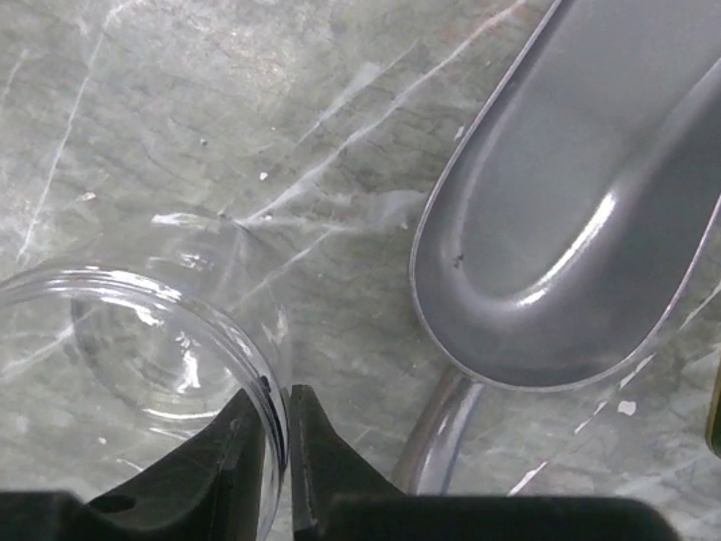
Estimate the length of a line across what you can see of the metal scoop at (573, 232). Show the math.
True size ~ 8.1 cm
Endpoints: (442, 175), (685, 281)
Size in the image = sqrt((685 - 442)**2 + (281 - 175)**2) = 265 px
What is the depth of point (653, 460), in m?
0.232
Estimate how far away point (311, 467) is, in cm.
8.8
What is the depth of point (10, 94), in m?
0.195
